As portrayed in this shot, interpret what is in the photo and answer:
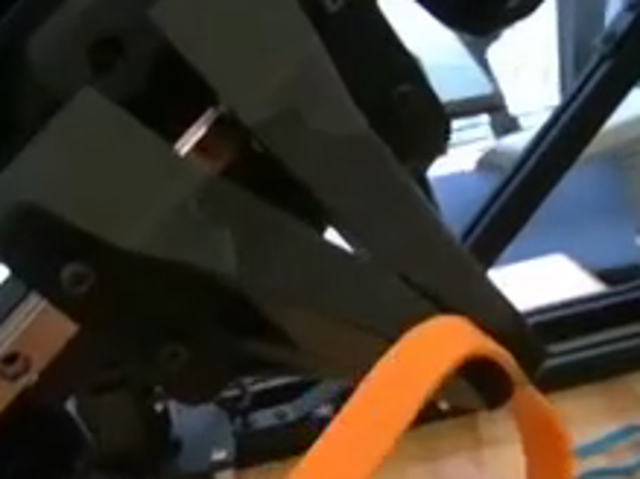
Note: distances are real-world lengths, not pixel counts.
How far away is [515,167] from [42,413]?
41.5cm

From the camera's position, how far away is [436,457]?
55.2 cm

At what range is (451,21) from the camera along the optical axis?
0.20 metres

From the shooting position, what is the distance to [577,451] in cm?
53.6

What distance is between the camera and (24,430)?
0.18 meters

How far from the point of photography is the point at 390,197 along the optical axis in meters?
0.13

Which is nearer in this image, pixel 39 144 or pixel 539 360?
pixel 539 360

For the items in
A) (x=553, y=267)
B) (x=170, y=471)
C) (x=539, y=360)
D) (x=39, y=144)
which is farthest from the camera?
(x=553, y=267)

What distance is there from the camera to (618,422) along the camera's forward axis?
56.0cm

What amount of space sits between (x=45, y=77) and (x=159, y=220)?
0.04 m

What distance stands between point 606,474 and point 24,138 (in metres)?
0.43

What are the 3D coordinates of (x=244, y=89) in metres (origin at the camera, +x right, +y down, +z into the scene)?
(-0.012, -0.022, 0.146)

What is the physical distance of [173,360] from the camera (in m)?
0.16

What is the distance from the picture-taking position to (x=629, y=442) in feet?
1.77

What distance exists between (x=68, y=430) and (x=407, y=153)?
8.7 centimetres

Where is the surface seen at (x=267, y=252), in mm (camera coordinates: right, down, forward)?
(-8, 2, 133)

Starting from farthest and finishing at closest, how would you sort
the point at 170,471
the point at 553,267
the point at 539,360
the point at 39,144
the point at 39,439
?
the point at 553,267
the point at 170,471
the point at 39,439
the point at 39,144
the point at 539,360

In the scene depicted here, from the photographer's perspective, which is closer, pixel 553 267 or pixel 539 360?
pixel 539 360

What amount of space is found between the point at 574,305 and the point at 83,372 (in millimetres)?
521

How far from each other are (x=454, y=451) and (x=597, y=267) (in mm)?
251

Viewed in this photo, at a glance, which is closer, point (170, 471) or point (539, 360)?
point (539, 360)

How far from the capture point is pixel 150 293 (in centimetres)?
15.2

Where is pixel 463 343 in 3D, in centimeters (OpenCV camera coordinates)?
(1.6, 1.2, 11.0)
